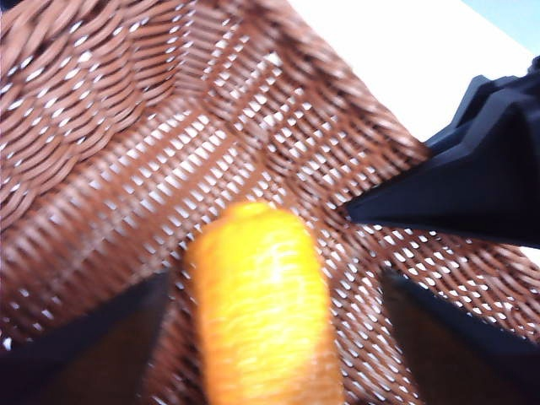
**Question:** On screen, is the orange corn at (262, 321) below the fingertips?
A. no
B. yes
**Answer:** B

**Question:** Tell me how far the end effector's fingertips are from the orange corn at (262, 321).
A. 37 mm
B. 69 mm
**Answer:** A

